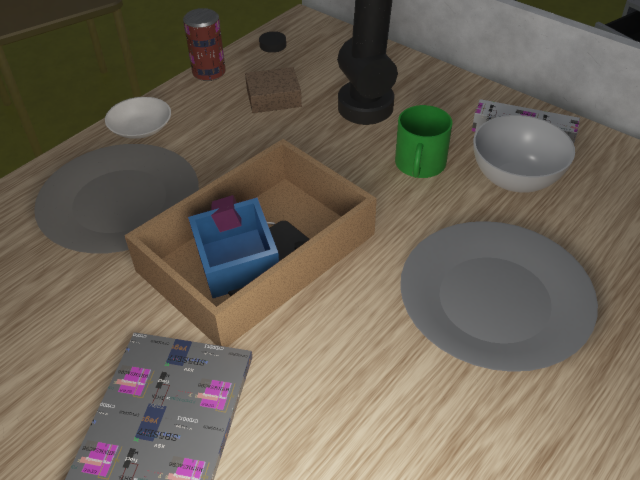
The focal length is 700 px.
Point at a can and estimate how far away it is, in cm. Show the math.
Pixel: (204, 44)
Endpoints: (199, 8), (209, 80)
Size in pixels = √((209 - 199)² + (80 - 8)²) = 73 px
Physical size ≈ 13.3 cm
Depth = focal length · physical size / size in pixels = 700 · 13.3 / 73 = 127.5 cm
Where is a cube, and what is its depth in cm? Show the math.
Pixel: (225, 214)
Endpoints: (221, 199), (230, 228)
Size in pixels = √((230 - 221)² + (228 - 199)²) = 30 px
Physical size ≈ 4.3 cm
Depth = focal length · physical size / size in pixels = 700 · 4.3 / 30 = 100.3 cm
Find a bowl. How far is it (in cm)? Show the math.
Pixel: (138, 117)
Endpoints: (105, 118), (169, 118)
Size in pixels = 169 - 105 = 64 px
Physical size ≈ 11.3 cm
Depth = focal length · physical size / size in pixels = 700 · 11.3 / 64 = 123.6 cm
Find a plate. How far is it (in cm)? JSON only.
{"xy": [111, 195], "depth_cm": 113.2}
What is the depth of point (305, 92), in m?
1.332
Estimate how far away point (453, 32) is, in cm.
137.0
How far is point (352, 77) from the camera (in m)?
1.199
